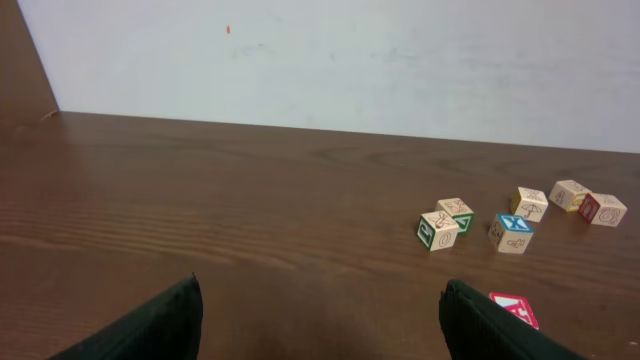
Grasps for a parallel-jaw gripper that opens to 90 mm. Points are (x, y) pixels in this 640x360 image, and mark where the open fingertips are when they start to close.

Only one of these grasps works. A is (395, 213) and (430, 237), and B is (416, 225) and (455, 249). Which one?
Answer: B

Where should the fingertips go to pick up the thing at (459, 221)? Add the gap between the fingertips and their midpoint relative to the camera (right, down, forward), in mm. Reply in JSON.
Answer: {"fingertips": [[416, 215], [470, 242]], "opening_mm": 67, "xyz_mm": [137, 55, 372]}

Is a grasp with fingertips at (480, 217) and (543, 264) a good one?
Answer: Yes

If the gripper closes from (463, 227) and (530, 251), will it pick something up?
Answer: No

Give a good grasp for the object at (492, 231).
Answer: [[481, 231], [532, 244]]

